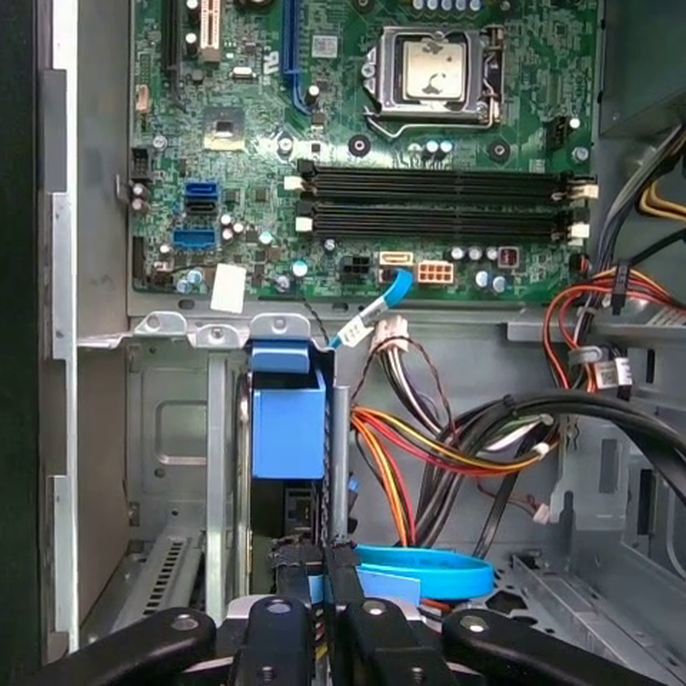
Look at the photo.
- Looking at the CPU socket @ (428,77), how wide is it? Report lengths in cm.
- Approx. 5.0cm.
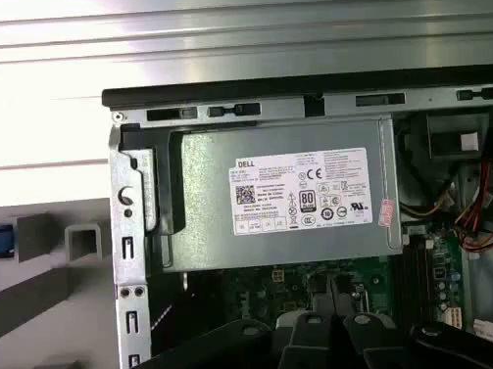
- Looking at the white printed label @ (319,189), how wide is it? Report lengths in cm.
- Approx. 4.1cm.
